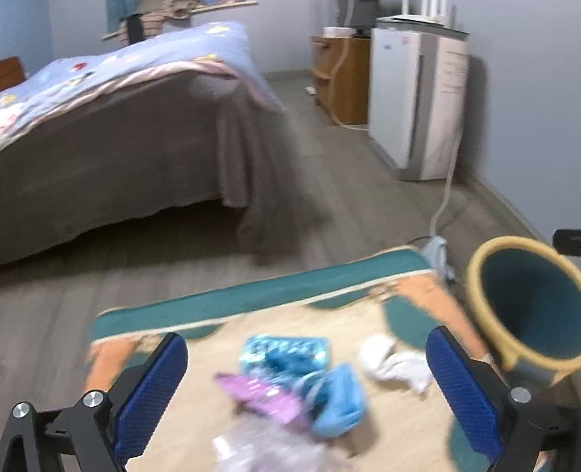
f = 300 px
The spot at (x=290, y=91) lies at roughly two hundred thirty-five centimetres from the camera.
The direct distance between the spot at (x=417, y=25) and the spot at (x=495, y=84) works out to thirty-three centimetres.
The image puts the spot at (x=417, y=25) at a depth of seventy-three centimetres.
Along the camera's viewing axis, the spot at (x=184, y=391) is thirty-one centimetres out.
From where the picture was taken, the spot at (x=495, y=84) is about seventy-five centimetres away.
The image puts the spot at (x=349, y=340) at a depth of thirty-five centimetres.
